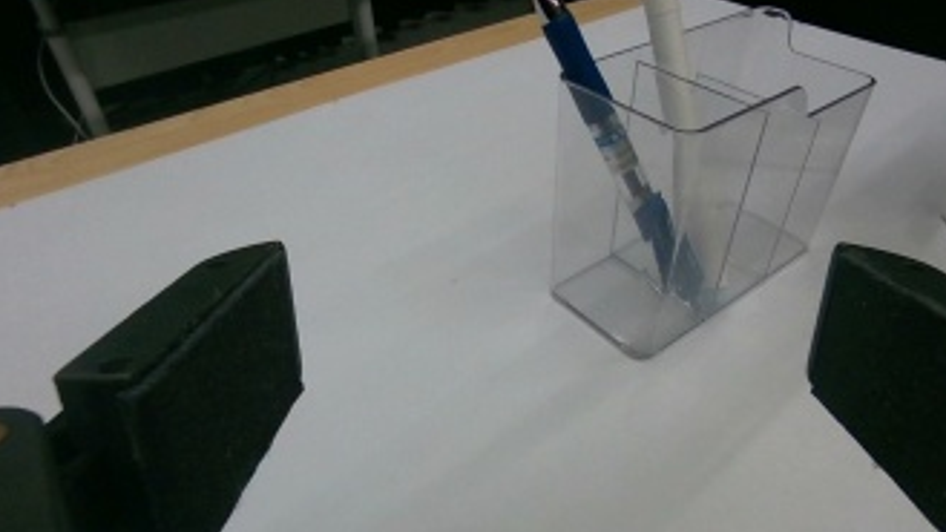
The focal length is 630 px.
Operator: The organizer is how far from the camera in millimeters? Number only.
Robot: 213
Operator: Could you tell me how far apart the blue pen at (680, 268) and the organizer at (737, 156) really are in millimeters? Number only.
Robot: 44
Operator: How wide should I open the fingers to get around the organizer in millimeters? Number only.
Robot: 149
